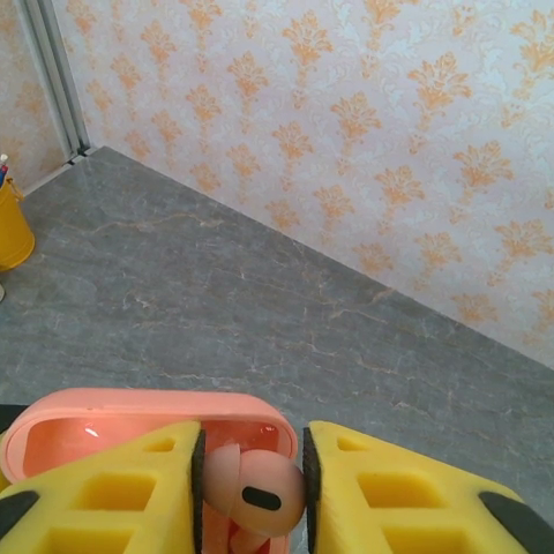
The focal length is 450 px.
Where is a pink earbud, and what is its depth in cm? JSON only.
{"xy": [255, 487], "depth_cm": 8.2}
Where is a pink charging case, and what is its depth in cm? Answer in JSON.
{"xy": [73, 424], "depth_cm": 9.2}
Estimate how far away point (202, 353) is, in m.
0.550
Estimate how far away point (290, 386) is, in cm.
52.8
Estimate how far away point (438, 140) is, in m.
0.460
